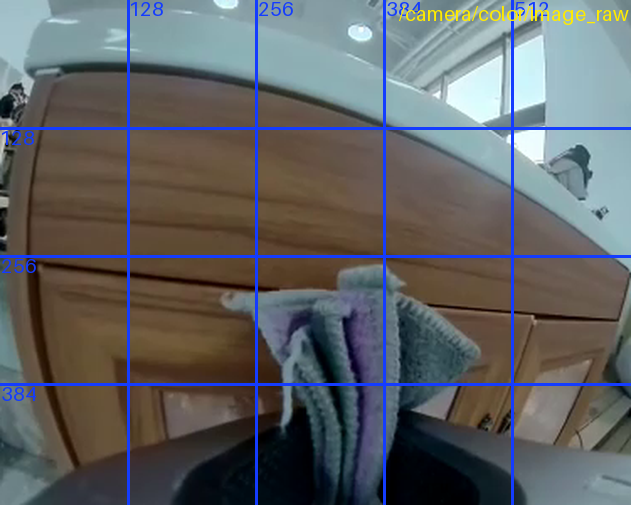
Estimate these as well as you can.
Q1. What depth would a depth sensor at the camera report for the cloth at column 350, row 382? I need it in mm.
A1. 74 mm

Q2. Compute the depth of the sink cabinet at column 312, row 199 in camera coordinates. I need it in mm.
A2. 95 mm

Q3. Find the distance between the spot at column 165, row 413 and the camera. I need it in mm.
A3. 94 mm

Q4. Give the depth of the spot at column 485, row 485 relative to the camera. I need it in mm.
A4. 35 mm

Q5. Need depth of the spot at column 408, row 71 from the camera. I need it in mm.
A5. 5103 mm

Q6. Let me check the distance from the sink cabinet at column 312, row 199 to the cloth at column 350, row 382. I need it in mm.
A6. 66 mm

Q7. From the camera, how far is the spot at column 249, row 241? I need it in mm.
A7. 92 mm

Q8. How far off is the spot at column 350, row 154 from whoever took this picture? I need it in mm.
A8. 97 mm

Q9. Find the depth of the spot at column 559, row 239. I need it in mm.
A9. 139 mm

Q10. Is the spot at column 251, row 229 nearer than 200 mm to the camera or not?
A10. yes

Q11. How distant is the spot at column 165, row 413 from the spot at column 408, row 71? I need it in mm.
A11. 6935 mm

